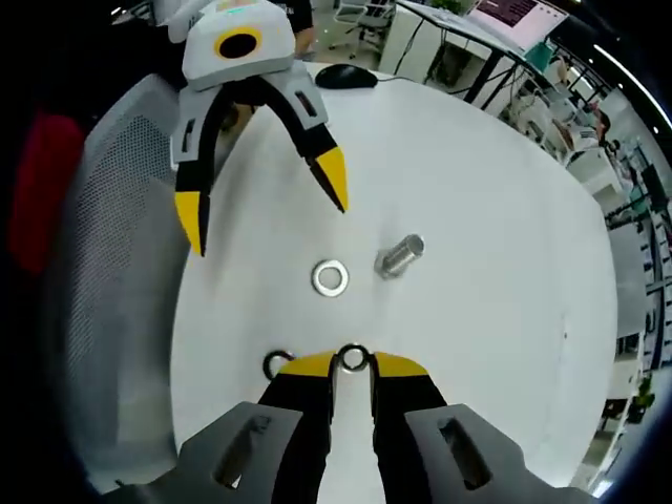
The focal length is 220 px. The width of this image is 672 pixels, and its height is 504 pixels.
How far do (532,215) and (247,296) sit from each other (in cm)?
44.9

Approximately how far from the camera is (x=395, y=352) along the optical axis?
0.662 ft

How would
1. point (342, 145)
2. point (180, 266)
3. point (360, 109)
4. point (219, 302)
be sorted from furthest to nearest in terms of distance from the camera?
point (360, 109) → point (342, 145) → point (180, 266) → point (219, 302)

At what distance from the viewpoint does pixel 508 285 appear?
23.9cm

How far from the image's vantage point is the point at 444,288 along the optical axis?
0.742ft

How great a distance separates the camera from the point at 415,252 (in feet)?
0.524

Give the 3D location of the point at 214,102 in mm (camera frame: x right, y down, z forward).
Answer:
(-89, -106, 106)

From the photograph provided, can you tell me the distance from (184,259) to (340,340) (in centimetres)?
21.0

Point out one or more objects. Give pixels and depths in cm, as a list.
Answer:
- small washer [353, 359]: 19.5 cm
- black mouse [347, 77]: 28.5 cm

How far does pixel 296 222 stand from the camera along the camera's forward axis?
22.7 centimetres

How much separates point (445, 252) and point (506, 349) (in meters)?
0.158

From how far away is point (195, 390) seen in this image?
165 mm

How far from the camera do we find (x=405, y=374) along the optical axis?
0.083m

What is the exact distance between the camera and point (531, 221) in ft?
0.916

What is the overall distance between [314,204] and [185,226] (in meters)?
0.140

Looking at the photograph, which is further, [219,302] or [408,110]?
[408,110]

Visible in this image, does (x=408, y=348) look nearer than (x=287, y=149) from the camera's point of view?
Yes

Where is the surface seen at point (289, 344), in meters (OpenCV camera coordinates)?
(-0.051, 0.082, 0.193)
